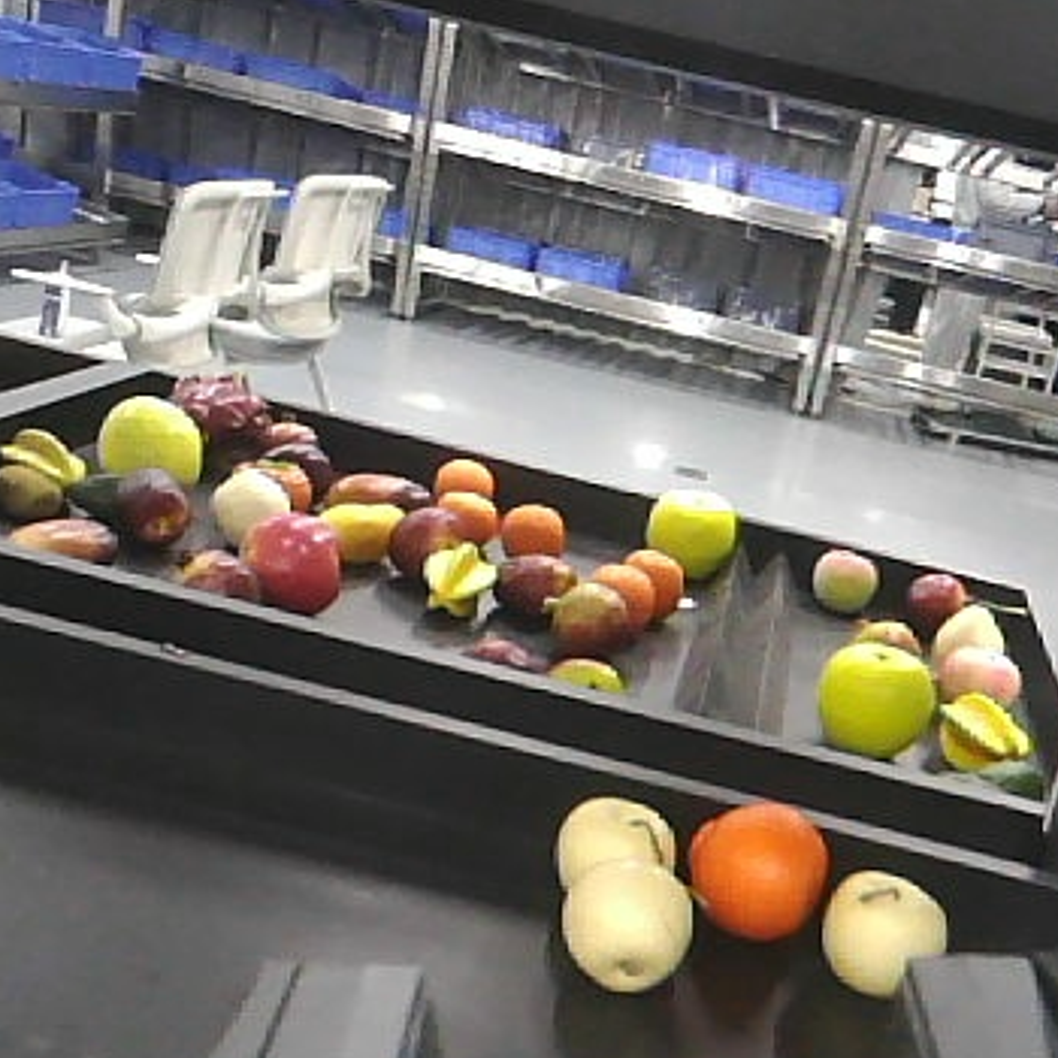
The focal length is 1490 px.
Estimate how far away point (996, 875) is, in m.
1.064
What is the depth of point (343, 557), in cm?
154.9
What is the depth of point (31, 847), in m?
0.942
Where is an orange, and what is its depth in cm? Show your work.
Pixel: (763, 869)
Opposite edges: (690, 872), (829, 872)
Span in pixels = 829 - 690 = 139 px
True span: about 9.4 cm
Distance from the camera = focal length * true span / span in pixels = 1490 * 9.4 / 139 = 100.8 cm
